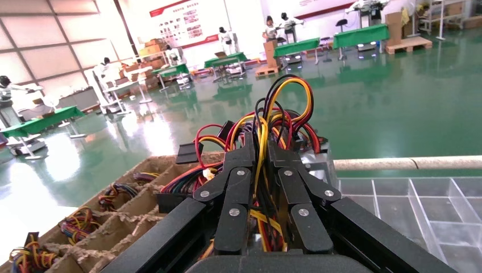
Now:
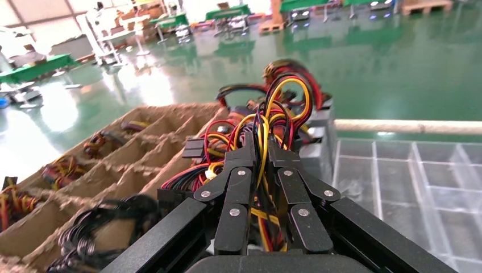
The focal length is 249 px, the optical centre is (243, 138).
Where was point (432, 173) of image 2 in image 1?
[432, 207]
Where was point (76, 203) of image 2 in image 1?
[94, 256]
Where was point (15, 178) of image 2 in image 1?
[37, 234]
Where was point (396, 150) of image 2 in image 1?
[394, 186]
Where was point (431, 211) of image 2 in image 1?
[435, 246]
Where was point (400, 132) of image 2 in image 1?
[396, 169]
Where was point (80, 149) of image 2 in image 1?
[95, 202]
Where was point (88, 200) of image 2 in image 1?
[106, 252]
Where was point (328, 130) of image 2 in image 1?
[328, 172]
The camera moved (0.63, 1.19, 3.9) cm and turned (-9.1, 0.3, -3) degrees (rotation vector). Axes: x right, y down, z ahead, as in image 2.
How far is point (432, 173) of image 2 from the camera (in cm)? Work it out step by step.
In image 1: (432, 207)
Lens distortion: small
Corrected for the turn = (432, 207) rotated by (9.1, -0.3, 3) degrees = (421, 175)
Disparity in x = 421 - 432 = -11 px
Pixels from centre = 421 - 243 = 178 px
Depth = (focal length · move right - pixels from centre · move ahead) / disparity = (249 · 0.63 - 178 · 3.9) / (-11) = (156.87 - 694.2) / (-11) = -537.33 / (-11) = 48.8 cm
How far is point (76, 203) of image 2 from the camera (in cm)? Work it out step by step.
In image 1: (94, 256)
Lens distortion: small
Corrected for the turn = (94, 256) rotated by (9.1, -0.3, 3) degrees = (96, 204)
Disparity in x = 96 - 76 = 20 px
Pixels from centre = 96 - 243 = -147 px
Depth = (focal length · move right - pixels from centre · move ahead) / disparity = (249 · 0.63 - (-147) · 3.9) / 20 = (156.87 - (-573.3)) / 20 = 730.17 / 20 = 36.5 cm
